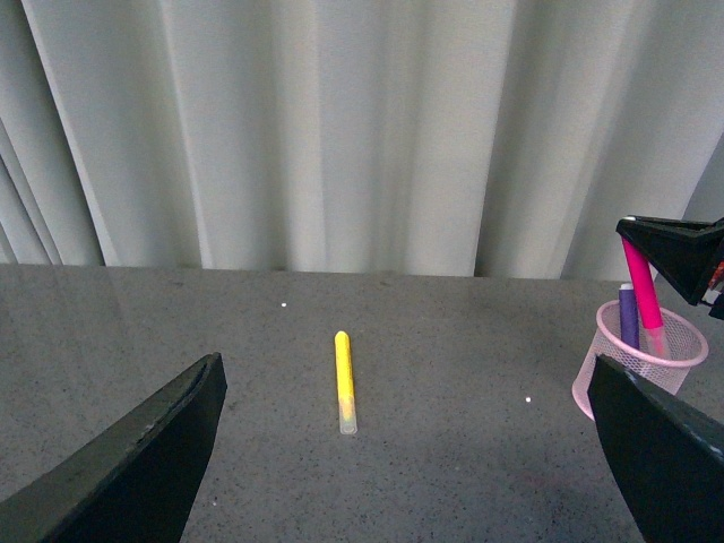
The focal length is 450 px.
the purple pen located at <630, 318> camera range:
411 millimetres
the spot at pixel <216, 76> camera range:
508 millimetres
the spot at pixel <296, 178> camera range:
578 millimetres
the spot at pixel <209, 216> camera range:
592 millimetres
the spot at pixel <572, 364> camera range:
499 millimetres
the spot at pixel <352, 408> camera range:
426 millimetres
